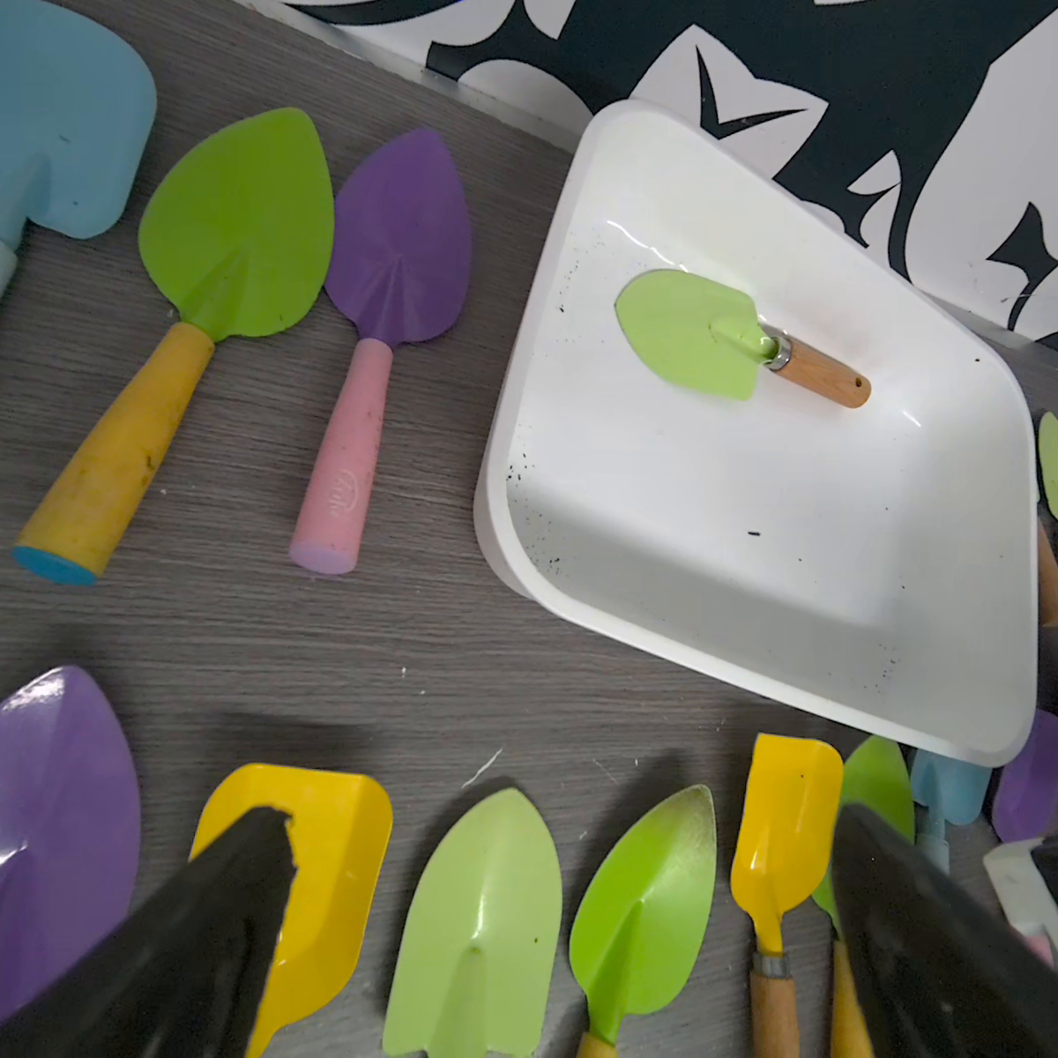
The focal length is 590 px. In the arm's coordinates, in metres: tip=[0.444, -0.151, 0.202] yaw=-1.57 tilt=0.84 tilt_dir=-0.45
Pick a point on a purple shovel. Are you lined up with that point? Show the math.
Purple shovel: at (398, 280)
Going straight down, the gripper lands at: (364, 742)
Offset right in the picture ≈ -0.001 m
Offset up in the picture ≈ 0.201 m
Picture right, in the arm's axes = (cos(yaw), sin(yaw)) = (cos(-1.57), sin(-1.57)) = (0.001, -1.000)
Picture up, in the arm's axes = (-sin(yaw), cos(yaw)) = (1.000, 0.001)
Move = offset right × picture right + offset up × picture up = -0.001 × (0.001, -1.000) + 0.201 × (1.000, 0.001) = (0.201, 0.001) m
Target = tip + move = (0.444, -0.151) + (0.201, 0.001) = (0.645, -0.150) m
Length of the move = √(0.201² + 0.001²) = 0.201 m
Lined up (within 0.02 m)? 0.201 ≥ 0.02, so no
